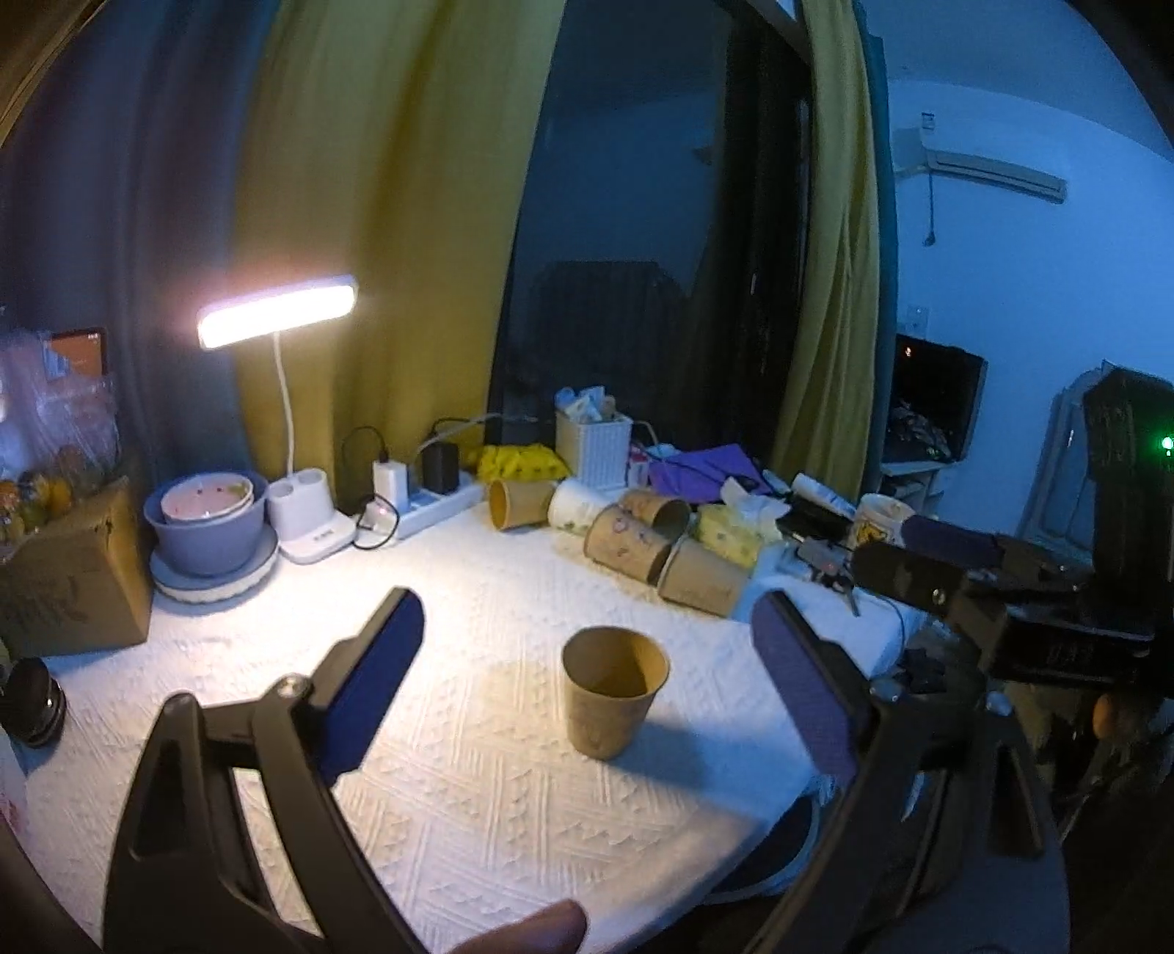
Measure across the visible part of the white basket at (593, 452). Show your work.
Actual span ≈ 11.9 cm
Edges: (556, 450), (628, 452)
Span in pixels = √((628 − 556)² + (452 − 450)²) = 72 px
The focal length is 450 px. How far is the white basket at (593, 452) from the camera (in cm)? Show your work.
Distance from the camera = focal length × actual span / span in pixels = 450 × 11.9 / 72 = 74.4 cm
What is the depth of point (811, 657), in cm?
8.3
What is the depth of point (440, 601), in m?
0.438
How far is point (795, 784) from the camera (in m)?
0.253
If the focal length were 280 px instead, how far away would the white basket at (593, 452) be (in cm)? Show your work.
Distance from the camera = focal length × actual span / span in pixels = 280 × 11.9 / 72 = 46.3 cm
